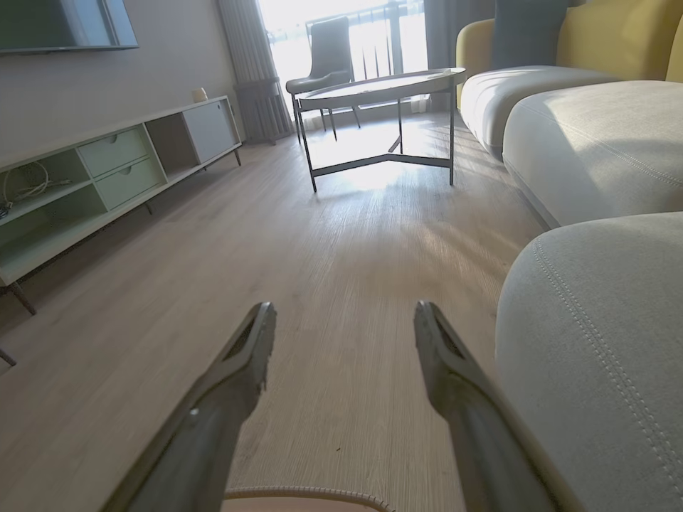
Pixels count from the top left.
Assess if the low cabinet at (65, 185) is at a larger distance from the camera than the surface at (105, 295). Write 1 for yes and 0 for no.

1

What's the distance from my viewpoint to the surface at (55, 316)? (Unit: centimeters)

It's roughly 124cm from the lens.

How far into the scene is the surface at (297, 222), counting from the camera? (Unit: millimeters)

1572mm from the camera.

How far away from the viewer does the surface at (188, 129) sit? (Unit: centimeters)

The depth is 214cm.

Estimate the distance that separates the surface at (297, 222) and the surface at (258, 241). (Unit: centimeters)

Just about 20cm.

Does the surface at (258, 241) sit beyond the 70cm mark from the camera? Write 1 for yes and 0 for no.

1

